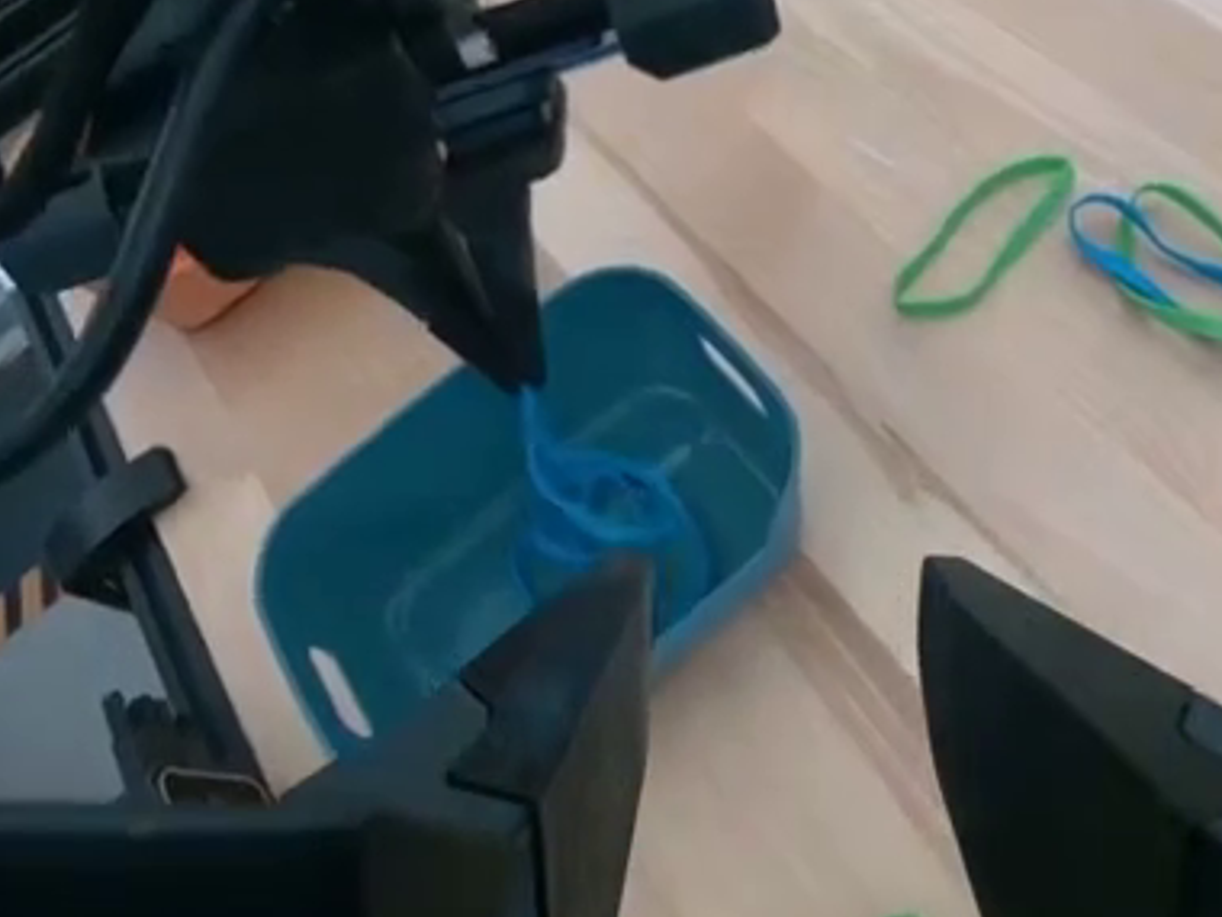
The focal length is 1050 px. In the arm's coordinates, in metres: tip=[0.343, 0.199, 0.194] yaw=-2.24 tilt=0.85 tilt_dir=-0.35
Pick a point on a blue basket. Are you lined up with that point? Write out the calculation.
Blue basket: at (596, 509)
Where the gripper would land if it went straight down: (981, 777)
Offset right in the image ≈ -0.110 m
Offset up in the image ≈ 0.083 m
Image right, in the arm's axes = (cos(yaw), sin(yaw)) = (cos(-2.24), sin(-2.24)) = (-0.620, -0.784)
Image up, in the arm's axes = (-sin(yaw), cos(yaw)) = (0.784, -0.620)
Move = offset right × image right + offset up × image up = -0.110 × (-0.620, -0.784) + 0.083 × (0.784, -0.620) = (0.133, 0.035) m
New position = tip + move = (0.343, 0.199) + (0.133, 0.035) = (0.476, 0.234) m
Length of the move = √(0.133² + 0.035²) = 0.138 m
Lined up (within 0.02 m)? 0.138 ≥ 0.02, so no
